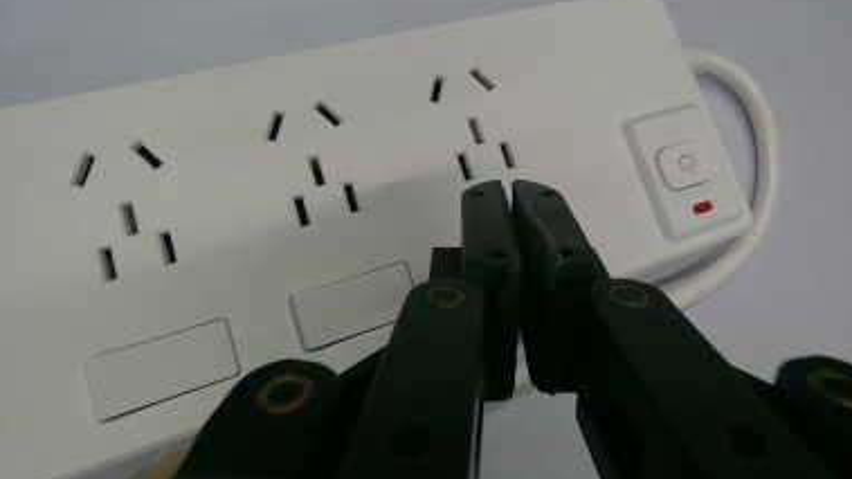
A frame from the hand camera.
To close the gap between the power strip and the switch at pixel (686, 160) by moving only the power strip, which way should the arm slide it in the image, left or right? right
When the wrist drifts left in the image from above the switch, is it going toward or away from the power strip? toward
